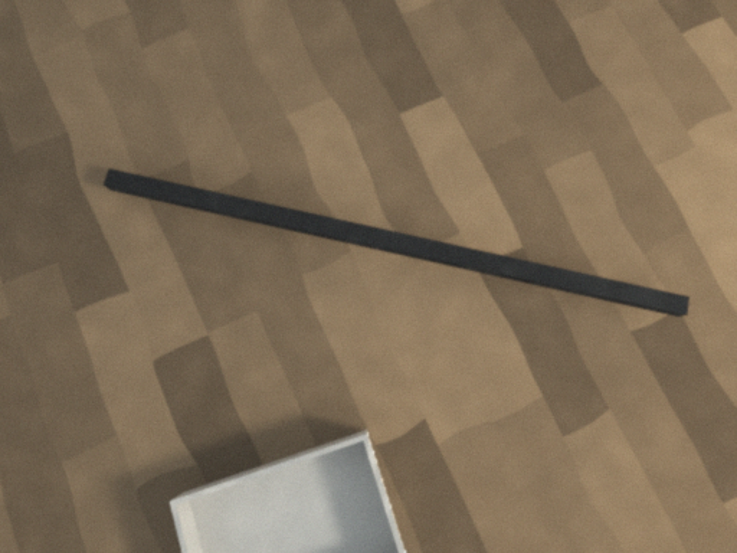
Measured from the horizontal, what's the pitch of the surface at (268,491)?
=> 0°
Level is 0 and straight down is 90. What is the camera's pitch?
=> 79°
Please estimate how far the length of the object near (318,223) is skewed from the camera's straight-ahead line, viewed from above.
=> 79°
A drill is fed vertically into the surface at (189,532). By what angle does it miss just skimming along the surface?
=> 2°
